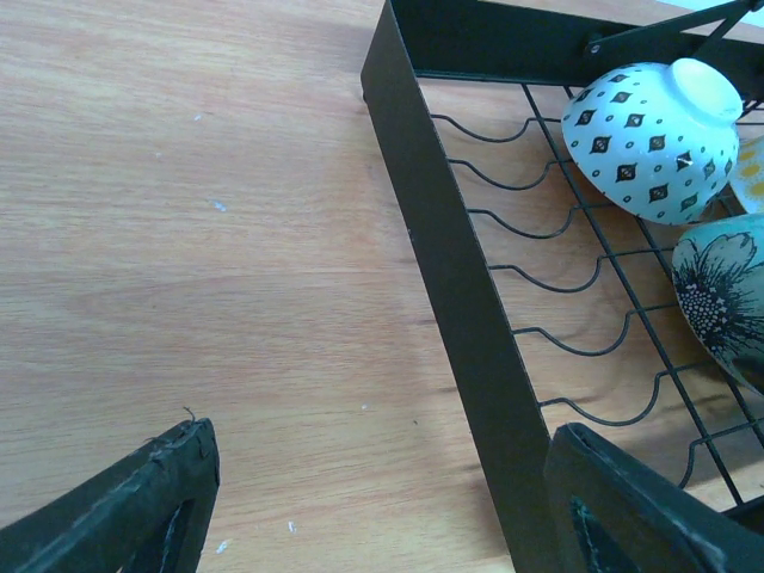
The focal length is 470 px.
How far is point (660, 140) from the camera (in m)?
0.265
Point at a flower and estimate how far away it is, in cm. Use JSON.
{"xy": [718, 283], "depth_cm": 25.1}
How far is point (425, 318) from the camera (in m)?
0.244
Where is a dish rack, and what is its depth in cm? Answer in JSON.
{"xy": [457, 41], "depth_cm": 28.4}
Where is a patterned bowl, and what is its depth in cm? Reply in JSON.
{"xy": [651, 131], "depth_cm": 26.6}
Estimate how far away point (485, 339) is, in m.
0.184
